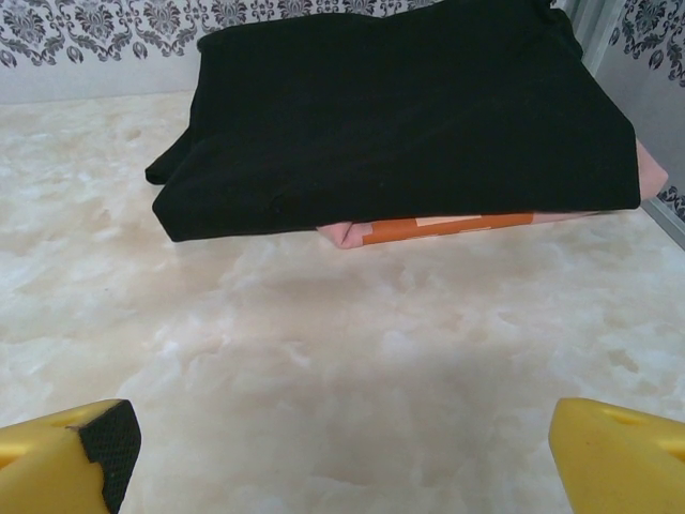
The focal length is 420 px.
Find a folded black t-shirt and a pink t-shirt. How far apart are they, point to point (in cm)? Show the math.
Folded black t-shirt: pixel (396, 107), depth ≈ 29.7 cm
Pink t-shirt: pixel (428, 227), depth ≈ 25.4 cm
Gap in the image plane ≈ 8.9 cm
Depth gap = 29.7 - 25.4 = 4.3 cm
Distance = √(gap in the image plane² + depth gap²) = √(8.9² + 4.3²) = 9.9 cm
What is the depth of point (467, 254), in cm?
25.5
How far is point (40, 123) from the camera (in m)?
0.381
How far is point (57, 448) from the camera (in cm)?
7.0
